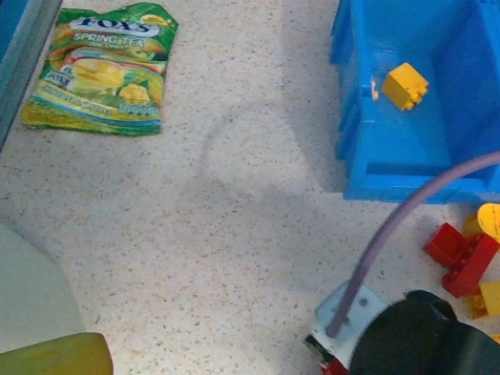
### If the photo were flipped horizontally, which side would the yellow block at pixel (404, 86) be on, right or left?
left

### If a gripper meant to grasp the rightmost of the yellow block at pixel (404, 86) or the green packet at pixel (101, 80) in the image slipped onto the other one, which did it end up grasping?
the green packet

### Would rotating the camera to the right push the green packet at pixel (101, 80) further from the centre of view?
yes

